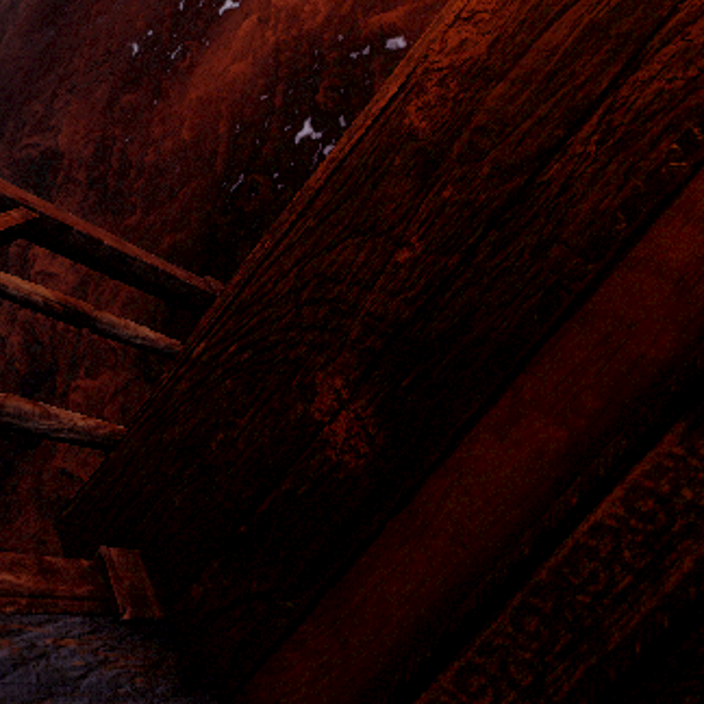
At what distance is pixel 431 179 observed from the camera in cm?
105

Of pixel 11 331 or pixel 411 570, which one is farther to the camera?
pixel 11 331

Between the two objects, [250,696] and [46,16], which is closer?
[250,696]

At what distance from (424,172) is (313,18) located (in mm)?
2531

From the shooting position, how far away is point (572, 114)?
3.02ft

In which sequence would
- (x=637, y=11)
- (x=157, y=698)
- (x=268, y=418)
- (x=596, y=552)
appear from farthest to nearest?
(x=268, y=418)
(x=157, y=698)
(x=637, y=11)
(x=596, y=552)

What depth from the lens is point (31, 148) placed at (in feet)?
16.1

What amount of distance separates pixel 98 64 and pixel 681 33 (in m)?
4.65

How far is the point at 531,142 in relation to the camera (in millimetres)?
949

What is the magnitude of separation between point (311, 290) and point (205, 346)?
0.25 m

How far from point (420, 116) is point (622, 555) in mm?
724

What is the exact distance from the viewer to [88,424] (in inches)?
56.6

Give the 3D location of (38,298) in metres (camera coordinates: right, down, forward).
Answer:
(-0.76, -0.14, 1.75)

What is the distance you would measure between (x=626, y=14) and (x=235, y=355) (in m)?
0.80

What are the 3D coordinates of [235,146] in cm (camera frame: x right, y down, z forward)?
(-55, -100, 329)

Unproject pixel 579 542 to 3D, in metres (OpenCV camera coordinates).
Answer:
(0.26, 0.21, 0.78)

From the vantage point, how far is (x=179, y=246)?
3301 millimetres

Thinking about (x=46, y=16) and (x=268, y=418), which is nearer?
(x=268, y=418)

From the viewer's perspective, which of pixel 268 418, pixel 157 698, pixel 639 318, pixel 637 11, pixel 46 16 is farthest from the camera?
pixel 46 16

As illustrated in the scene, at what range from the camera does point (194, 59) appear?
382 centimetres

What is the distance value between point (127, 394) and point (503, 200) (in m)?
2.56

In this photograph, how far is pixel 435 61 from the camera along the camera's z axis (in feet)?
3.69

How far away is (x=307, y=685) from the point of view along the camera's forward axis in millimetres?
975
